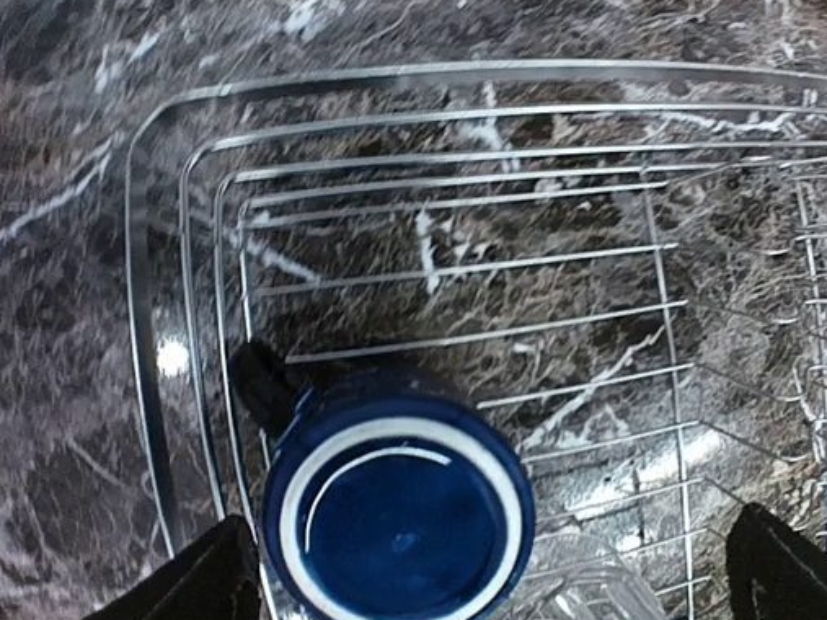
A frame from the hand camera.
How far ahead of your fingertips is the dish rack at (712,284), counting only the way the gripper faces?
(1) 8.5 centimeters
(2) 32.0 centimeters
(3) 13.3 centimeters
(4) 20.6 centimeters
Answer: 4
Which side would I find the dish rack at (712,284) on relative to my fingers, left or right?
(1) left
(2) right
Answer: 2
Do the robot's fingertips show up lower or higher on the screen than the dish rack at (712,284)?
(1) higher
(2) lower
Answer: 2
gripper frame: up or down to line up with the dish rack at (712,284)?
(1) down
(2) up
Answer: 1
